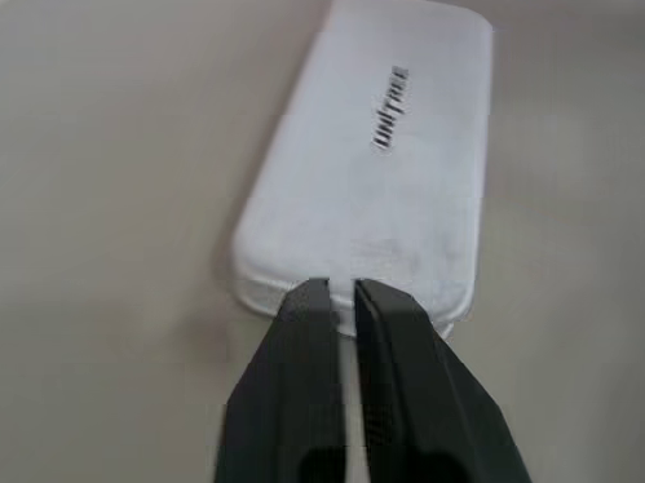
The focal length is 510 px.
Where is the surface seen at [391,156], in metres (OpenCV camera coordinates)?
(0.023, -0.029, 0.177)

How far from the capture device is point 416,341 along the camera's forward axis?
0.071 m

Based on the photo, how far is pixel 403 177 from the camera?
0.172 metres

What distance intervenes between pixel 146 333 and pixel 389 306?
0.119m

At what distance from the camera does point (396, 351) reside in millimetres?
69

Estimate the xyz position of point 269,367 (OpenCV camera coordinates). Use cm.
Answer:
(-0.7, 1.7, 6.7)

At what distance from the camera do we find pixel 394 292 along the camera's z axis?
0.087 metres

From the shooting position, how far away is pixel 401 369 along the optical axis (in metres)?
0.066

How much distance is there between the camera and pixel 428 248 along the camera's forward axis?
15.5cm

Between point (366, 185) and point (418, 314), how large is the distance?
96 mm

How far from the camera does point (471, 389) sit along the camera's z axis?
0.066 m

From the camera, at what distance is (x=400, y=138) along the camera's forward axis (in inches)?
7.20

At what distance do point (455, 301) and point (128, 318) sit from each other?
4.35 inches

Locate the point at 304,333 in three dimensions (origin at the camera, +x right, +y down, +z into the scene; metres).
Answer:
(-0.003, 0.013, 0.072)

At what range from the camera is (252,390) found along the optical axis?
64 mm

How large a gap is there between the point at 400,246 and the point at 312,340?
8.8 cm
